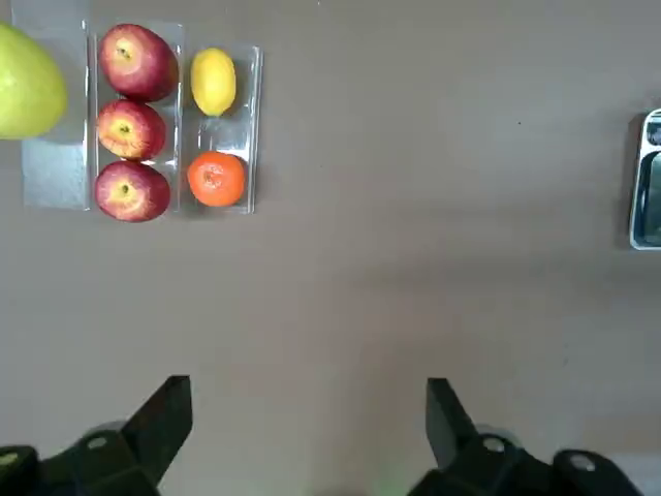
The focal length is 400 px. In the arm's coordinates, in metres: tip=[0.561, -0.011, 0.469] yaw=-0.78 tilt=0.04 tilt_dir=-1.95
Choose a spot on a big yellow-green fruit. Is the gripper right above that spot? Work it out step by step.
Big yellow-green fruit: pixel (30, 87)
Going straight down, the gripper lands at: (327, 236)
Error right in the image ≈ -0.285 m
Error up in the image ≈ 0.174 m
Image right, in the arm's axes = (cos(yaw), sin(yaw)) = (cos(-0.78), sin(-0.78)) = (0.711, -0.703)
Image up, in the arm's axes = (-sin(yaw), cos(yaw)) = (0.703, 0.711)
Move = error right × image right + error up × image up = -0.285 × (0.711, -0.703) + 0.174 × (0.703, 0.711) = (-0.080, 0.324) m
Target = tip + move = (0.561, -0.011) + (-0.080, 0.324) = (0.481, 0.313) m
Length of the move = √((-0.080)² + 0.324²) = 0.334 m
Lined up (within 0.02 m)? 0.334 ≥ 0.02, so no
